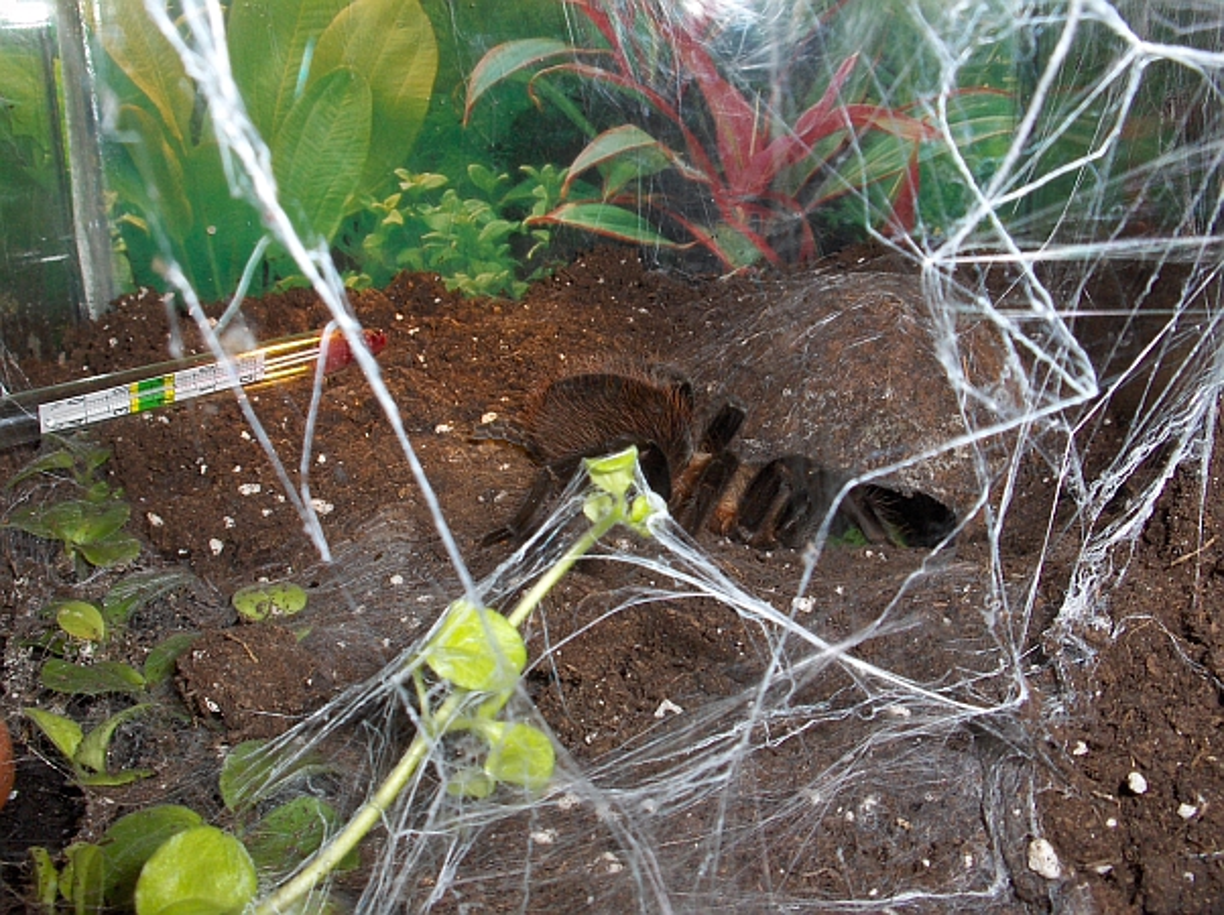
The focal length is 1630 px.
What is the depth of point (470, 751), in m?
0.295
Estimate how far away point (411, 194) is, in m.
0.473
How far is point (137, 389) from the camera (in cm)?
43.9
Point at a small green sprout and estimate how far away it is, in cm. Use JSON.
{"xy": [88, 745], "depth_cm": 34.7}
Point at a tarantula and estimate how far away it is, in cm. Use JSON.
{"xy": [696, 464], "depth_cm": 43.6}
